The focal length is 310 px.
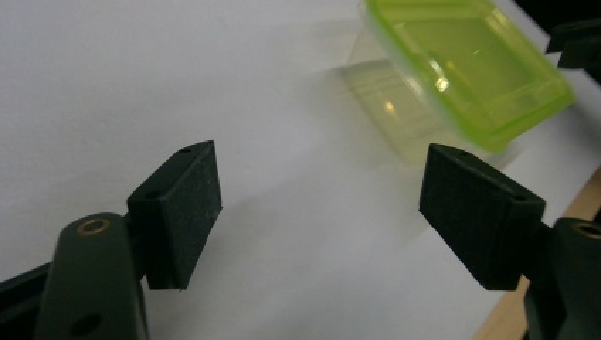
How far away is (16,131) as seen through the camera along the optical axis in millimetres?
110

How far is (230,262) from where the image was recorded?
0.387 ft

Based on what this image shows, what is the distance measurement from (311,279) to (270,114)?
86 mm

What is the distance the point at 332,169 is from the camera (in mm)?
162

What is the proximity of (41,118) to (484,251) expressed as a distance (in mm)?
156

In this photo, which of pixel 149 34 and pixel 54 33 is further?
pixel 149 34

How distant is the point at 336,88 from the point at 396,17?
5.2 centimetres

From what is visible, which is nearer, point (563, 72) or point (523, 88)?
point (523, 88)

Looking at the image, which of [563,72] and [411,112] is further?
[563,72]

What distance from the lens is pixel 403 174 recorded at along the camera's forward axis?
0.597ft

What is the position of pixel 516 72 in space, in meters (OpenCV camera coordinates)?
(0.146, -0.066, 0.206)

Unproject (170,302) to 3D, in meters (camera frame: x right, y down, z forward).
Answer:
(-0.044, 0.045, 0.104)

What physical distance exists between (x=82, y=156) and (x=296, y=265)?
0.306ft

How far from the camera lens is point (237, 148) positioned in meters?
0.145

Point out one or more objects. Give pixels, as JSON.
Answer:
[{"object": "container", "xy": [468, 64]}]

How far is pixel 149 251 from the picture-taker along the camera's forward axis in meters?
0.072

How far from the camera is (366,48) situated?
0.768 feet

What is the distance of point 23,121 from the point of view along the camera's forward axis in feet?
0.371
